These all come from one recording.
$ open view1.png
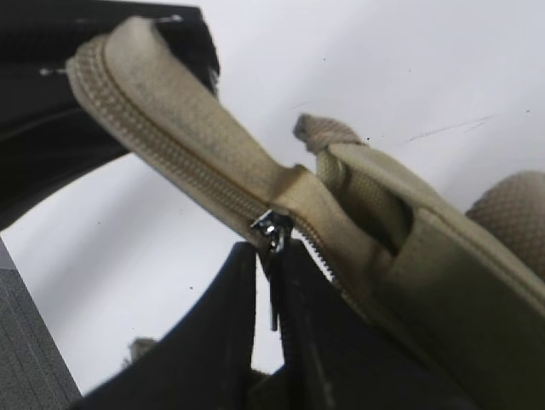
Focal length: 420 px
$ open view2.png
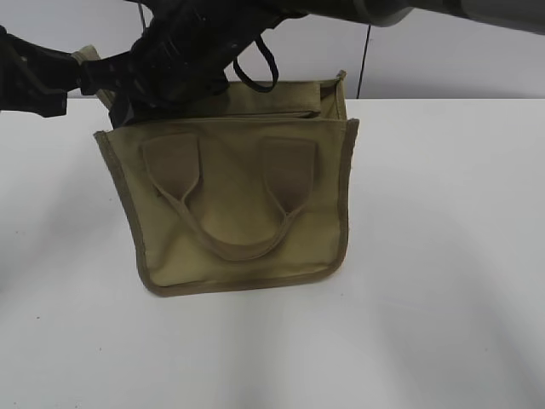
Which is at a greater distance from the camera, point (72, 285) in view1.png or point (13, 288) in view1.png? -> point (13, 288) in view1.png
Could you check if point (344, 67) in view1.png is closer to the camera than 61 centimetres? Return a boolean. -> true
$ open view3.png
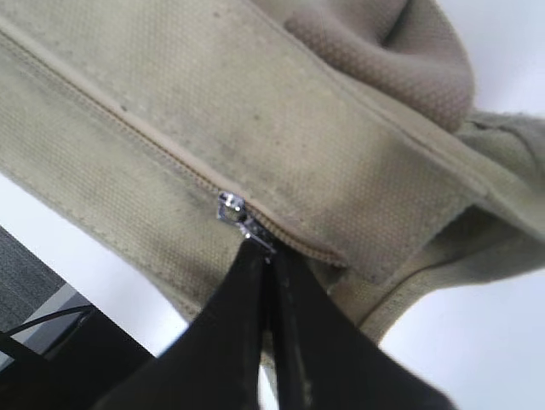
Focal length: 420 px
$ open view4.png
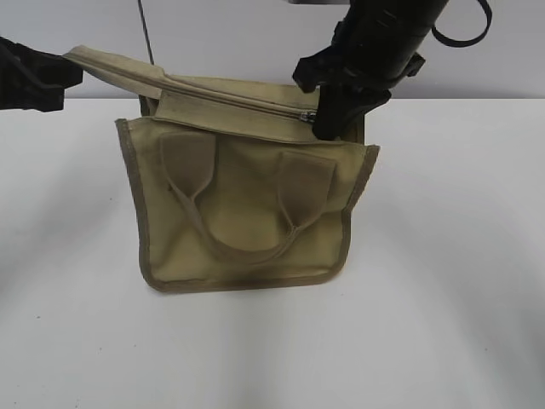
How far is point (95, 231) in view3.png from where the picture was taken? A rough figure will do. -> approx. 13 centimetres
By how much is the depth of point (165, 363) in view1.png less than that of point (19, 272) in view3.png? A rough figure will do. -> 128 centimetres
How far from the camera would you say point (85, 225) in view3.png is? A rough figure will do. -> approx. 13 centimetres
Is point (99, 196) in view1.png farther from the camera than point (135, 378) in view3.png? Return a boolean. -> true
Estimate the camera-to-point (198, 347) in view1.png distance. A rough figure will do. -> approx. 7 centimetres
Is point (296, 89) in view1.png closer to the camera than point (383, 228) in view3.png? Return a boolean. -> false
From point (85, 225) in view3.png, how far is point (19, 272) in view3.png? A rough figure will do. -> approx. 145 centimetres
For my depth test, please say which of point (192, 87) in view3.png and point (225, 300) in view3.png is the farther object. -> point (192, 87) in view3.png
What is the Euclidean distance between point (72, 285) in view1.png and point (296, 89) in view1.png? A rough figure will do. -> approx. 27 centimetres
